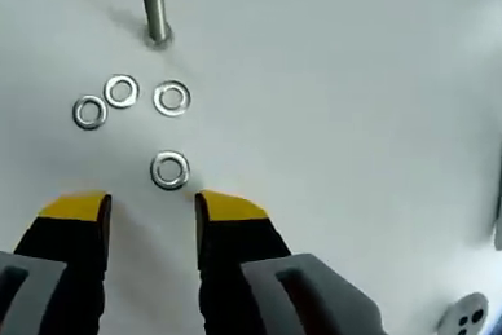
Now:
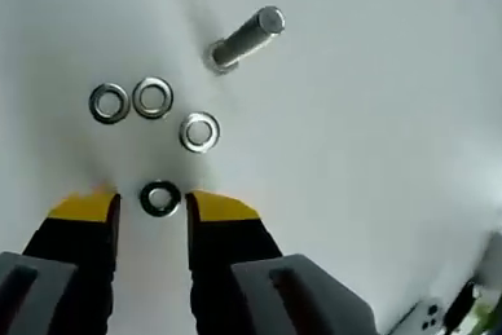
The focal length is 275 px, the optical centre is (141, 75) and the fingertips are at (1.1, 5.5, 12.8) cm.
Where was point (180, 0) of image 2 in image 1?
[109, 15]
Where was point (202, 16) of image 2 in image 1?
[130, 17]
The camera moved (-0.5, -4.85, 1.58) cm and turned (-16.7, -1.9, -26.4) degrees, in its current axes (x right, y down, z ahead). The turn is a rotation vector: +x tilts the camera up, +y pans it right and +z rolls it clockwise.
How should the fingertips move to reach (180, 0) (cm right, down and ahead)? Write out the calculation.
Match in image 1: (109, 15)
Lens distortion: small
Without the rotation = (109, 15) rotated by (16.7, 1.9, 26.4) degrees = (168, -82)
Disparity in y = -82 - 0 = -82 px
Pixels from centre = -82 - 75 = -157 px
Depth = (focal length × move down - pixels from centre × move ahead) / disparity = (275 × (-4.85) - (-157) × 1.58) / (-82) = (-1333.75 - (-248.06)) / (-82) = -1085.69 / (-82) = 13.2 cm
Right of the camera = (x - centre x) × depth / focal length = (180 - 141) × 13.2 / 275 = 1.9 cm
Down from the camera = (y - centre y) × depth / focal length = (0 - 75) × 13.2 / 275 = -3.6 cm
Offset = (right, down, depth) - fingertips = (1.9, -3.6, 13.2) - (1.1, 5.5, 12.8) = (0.8, -9.1, 0.4) cm
Between the fingers? no
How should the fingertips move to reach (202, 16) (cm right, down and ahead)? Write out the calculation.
Match in image 1: (130, 17)
Lens distortion: small
Without the rotation = (130, 17) rotated by (16.7, 1.9, 26.4) degrees = (188, -68)
Disparity in y = -68 - 16 = -84 px
Pixels from centre = -68 - 75 = -143 px
Depth = (focal length × move down - pixels from centre × move ahead) / disparity = (275 × (-4.85) - (-143) × 1.58) / (-84) = (-1333.75 - (-225.94)) / (-84) = -1107.81 / (-84) = 13.2 cm
Right of the camera = (x - centre x) × depth / focal length = (202 - 141) × 13.2 / 275 = 2.9 cm
Down from the camera = (y - centre y) × depth / focal length = (16 - 75) × 13.2 / 275 = -2.8 cm
Offset = (right, down, depth) - fingertips = (2.9, -2.8, 13.2) - (1.1, 5.5, 12.8) = (1.8, -8.3, 0.4) cm
Between the fingers? no
